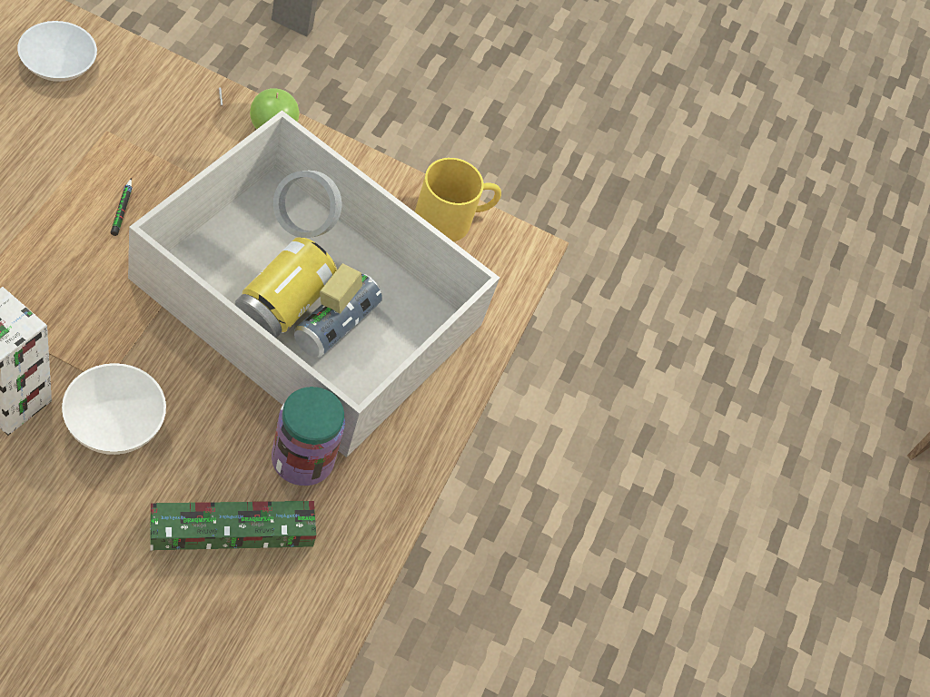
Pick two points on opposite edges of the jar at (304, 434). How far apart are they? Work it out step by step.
Physical span: about 8.0 cm
Edge pixels: (276, 428), (339, 443)
Span in pixels = sqrt((339 - 276)^2 + (443 - 428)^2) = 65 px
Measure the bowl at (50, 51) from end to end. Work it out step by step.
Physical span: about 11.3 cm
Edge pixels: (18, 51), (96, 51)
Span in pixels = 96 - 18 = 78 px
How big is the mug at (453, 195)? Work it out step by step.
Physical span: about 10.7 cm
Edge pixels: (430, 225), (475, 169)
Span in pixels = sqrt((475 - 430)^2 + (225 - 169)^2) = 72 px
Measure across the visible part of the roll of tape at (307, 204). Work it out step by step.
Physical span: about 9.8 cm
Edge pixels: (273, 204), (341, 204)
Span in pixels = 341 - 273 = 68 px
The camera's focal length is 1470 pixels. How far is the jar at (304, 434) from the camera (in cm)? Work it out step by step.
Depth = focal length * physical span / span in pixels = 1470 * 8.0 / 65 = 180.9 cm
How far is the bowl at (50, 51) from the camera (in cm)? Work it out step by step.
Depth = focal length * physical span / span in pixels = 1470 * 11.3 / 78 = 213.0 cm
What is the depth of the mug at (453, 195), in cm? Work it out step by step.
Depth = focal length * physical span / span in pixels = 1470 * 10.7 / 72 = 218.5 cm
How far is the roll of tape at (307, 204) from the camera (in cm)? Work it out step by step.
Depth = focal length * physical span / span in pixels = 1470 * 9.8 / 68 = 211.9 cm
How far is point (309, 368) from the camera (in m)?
1.876
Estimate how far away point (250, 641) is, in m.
1.795
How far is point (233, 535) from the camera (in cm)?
182.6
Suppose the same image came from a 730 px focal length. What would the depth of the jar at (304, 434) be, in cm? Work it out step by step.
Depth = focal length * physical span / span in pixels = 730 * 8.0 / 65 = 89.8 cm
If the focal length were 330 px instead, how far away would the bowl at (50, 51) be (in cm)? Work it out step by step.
Depth = focal length * physical span / span in pixels = 330 * 11.3 / 78 = 47.8 cm
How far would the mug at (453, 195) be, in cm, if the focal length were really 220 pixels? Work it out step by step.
Depth = focal length * physical span / span in pixels = 220 * 10.7 / 72 = 32.7 cm
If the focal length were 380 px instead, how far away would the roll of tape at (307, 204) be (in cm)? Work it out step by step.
Depth = focal length * physical span / span in pixels = 380 * 9.8 / 68 = 54.8 cm
